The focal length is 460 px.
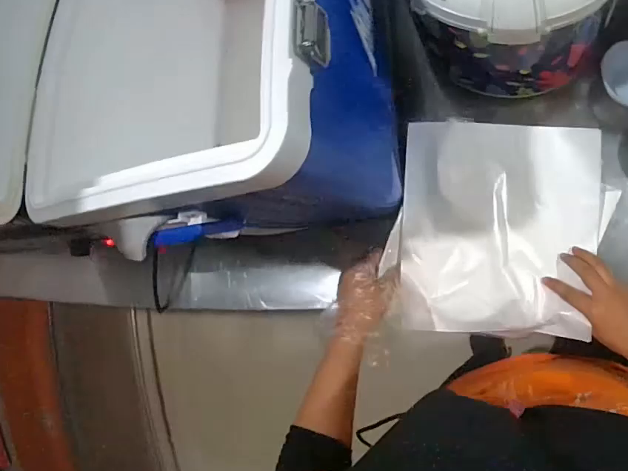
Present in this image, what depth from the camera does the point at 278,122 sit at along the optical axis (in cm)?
26.7

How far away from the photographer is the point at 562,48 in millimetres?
388

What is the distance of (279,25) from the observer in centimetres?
27.4

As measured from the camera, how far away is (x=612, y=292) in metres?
0.421

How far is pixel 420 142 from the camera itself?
553 mm

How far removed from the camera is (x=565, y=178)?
0.475 m

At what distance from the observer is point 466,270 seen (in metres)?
0.534

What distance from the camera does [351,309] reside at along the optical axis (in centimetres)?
51.8
